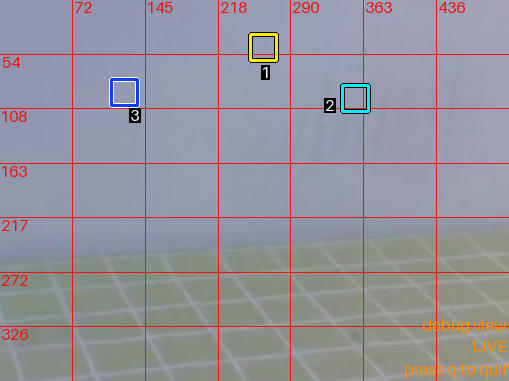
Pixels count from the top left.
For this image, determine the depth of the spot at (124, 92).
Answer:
about 699 mm
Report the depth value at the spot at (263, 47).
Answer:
about 724 mm
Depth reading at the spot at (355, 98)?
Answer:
about 775 mm
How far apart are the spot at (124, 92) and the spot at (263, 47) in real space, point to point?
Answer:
about 112 mm
